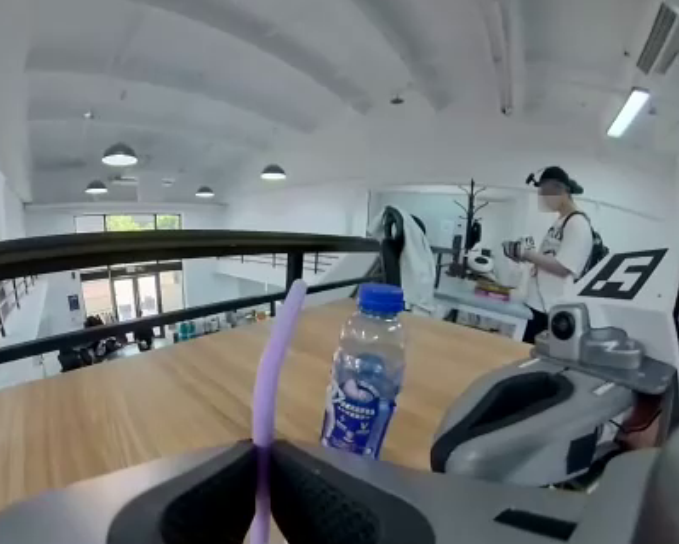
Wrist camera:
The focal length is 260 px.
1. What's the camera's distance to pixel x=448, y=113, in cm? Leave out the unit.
524.3
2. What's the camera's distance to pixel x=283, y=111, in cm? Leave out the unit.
513.0
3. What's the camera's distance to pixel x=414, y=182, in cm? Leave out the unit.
612.6
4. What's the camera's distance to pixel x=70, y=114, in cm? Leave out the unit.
278.8
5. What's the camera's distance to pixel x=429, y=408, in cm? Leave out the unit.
41.8
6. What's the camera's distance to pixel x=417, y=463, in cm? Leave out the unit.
28.6
